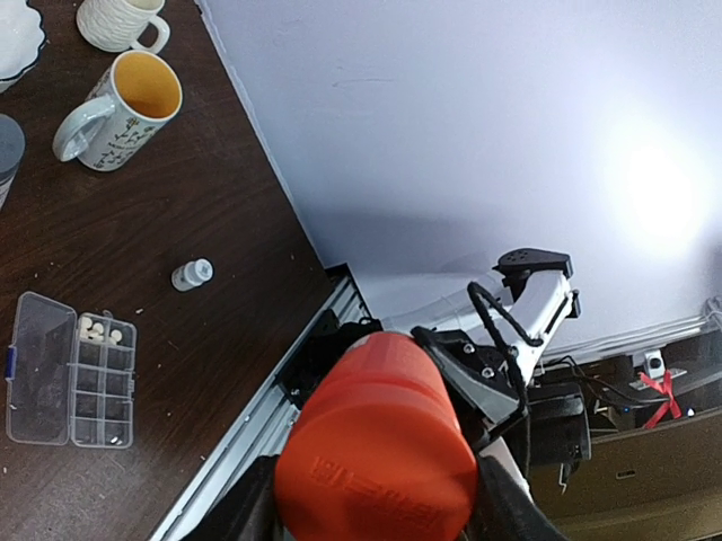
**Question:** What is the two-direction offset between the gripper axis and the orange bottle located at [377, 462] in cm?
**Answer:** right by 0.0 cm, up by 1.4 cm

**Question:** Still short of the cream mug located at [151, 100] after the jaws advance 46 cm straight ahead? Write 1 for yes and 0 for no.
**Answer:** 0

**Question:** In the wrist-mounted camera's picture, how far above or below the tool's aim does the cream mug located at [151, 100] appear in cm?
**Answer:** up by 12.8 cm

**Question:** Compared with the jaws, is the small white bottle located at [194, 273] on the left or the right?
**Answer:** left

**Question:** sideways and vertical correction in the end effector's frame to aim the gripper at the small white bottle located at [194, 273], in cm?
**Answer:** left by 20.3 cm, down by 6.8 cm

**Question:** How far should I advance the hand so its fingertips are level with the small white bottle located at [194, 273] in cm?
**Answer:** 30.0 cm

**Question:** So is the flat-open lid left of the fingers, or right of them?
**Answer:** left

